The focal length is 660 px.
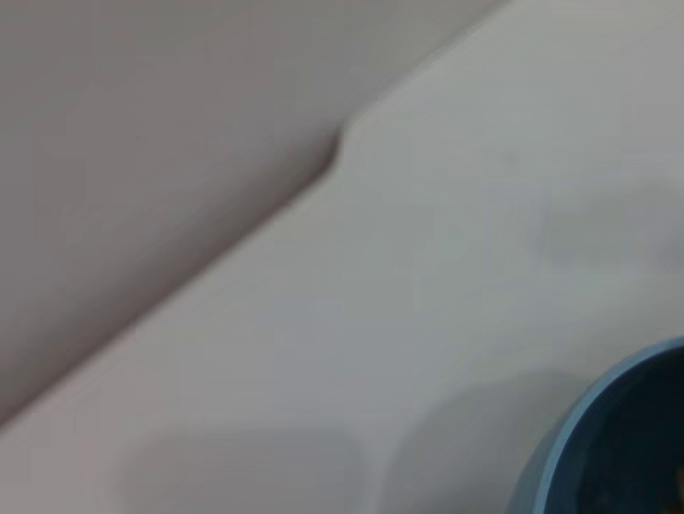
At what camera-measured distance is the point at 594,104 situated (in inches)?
17.57

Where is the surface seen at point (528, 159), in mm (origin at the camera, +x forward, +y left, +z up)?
(417, -117, 61)

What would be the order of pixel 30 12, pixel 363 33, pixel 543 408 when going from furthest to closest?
pixel 363 33 → pixel 543 408 → pixel 30 12

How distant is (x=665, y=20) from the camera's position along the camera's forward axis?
19.38 inches

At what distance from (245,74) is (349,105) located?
0.106 metres

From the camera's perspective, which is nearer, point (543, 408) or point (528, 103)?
point (543, 408)

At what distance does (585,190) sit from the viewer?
0.402m

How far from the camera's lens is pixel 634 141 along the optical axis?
42.6 centimetres

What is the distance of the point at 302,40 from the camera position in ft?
1.229

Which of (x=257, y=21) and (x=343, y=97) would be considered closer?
(x=257, y=21)

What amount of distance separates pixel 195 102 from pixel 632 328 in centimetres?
25.3

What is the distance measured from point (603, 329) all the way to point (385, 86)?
0.710 ft

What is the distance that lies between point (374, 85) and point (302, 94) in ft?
0.225

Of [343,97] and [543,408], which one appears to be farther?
[343,97]

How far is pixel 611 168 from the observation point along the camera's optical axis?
1.353 ft

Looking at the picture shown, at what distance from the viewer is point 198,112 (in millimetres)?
345

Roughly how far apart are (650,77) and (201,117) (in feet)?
1.026

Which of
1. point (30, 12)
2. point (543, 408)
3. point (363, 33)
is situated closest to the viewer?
point (30, 12)

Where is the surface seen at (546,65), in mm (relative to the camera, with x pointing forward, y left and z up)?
(470, -144, 135)

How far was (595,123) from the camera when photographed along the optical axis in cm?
43.6

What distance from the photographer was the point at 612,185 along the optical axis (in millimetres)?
404

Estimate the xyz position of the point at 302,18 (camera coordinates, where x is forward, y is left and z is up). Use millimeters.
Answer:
(364, 21, 130)

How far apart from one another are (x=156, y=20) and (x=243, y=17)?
0.052 metres
